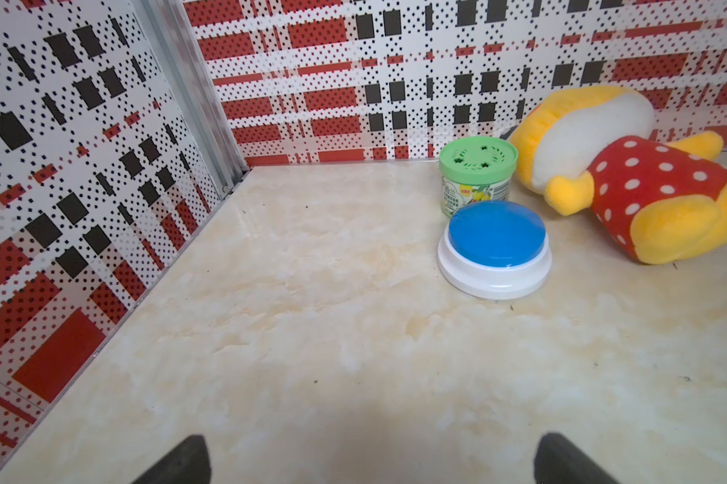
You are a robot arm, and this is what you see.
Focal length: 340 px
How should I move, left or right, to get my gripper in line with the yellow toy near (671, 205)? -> Right for the yellow toy.
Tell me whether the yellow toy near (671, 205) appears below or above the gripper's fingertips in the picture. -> The yellow toy near (671, 205) appears above the gripper's fingertips in the picture.
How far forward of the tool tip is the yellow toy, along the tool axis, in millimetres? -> The yellow toy: 148 millimeters.
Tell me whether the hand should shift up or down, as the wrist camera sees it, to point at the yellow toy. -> Up in the wrist-cam view.
